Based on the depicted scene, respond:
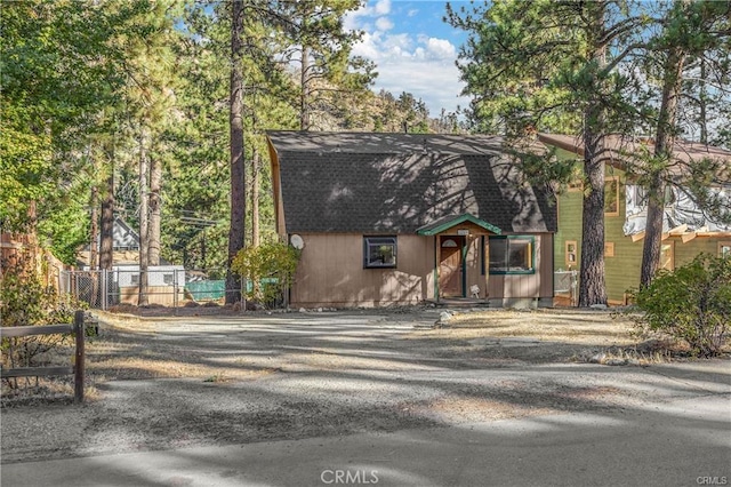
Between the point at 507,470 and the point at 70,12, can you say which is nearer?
the point at 507,470

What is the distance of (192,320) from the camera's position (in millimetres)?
17828

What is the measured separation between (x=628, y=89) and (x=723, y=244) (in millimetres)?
12773

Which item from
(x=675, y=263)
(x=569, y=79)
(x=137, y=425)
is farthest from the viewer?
(x=675, y=263)

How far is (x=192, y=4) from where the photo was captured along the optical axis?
21.6 metres

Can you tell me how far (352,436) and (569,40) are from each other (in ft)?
50.7

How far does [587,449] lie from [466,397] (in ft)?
6.13

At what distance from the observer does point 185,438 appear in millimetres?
5906

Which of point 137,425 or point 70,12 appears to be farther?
point 70,12

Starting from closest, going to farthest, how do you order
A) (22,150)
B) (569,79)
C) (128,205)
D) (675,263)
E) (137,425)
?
(137,425)
(22,150)
(569,79)
(675,263)
(128,205)

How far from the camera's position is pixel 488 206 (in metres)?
22.2

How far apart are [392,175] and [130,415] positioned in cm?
1641

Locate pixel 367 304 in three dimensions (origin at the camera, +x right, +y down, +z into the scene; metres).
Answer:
(0.06, 2.02, 21.31)

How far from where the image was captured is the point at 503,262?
22.3 metres

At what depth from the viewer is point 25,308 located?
7.93 metres

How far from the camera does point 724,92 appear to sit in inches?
654

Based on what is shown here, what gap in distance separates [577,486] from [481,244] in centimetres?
1763

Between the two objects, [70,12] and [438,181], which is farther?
[438,181]

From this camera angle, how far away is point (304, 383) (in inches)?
315

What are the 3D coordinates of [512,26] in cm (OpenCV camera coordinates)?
(399, -588, 1750)

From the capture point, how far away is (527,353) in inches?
404

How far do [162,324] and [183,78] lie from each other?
9.72 m

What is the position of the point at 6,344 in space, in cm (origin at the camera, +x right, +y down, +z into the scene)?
(-418, 118, 750)
